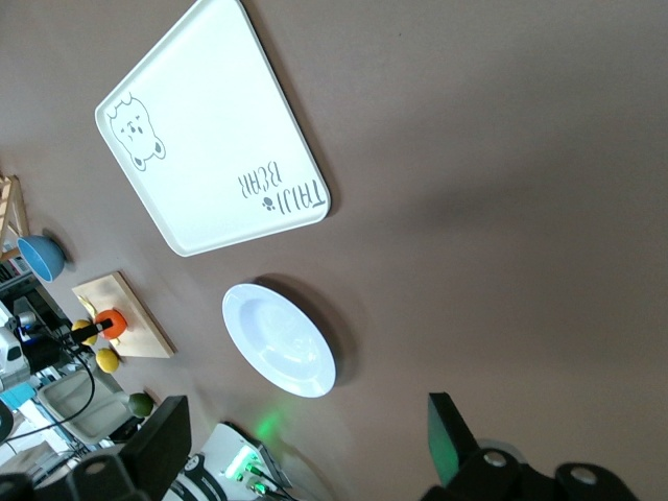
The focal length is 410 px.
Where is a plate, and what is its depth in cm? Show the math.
Location: (272, 333)
Edge pixels: (229, 290), (329, 391)
Size in pixels = √((329 − 229)² + (391 − 290)²) = 142 px
Actual size ≈ 21.7 cm
Distance = focal length × actual size / size in pixels = 410 × 21.7 / 142 = 62.7 cm
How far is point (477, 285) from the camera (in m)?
0.418
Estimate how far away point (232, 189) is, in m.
0.551
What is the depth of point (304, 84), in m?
0.412
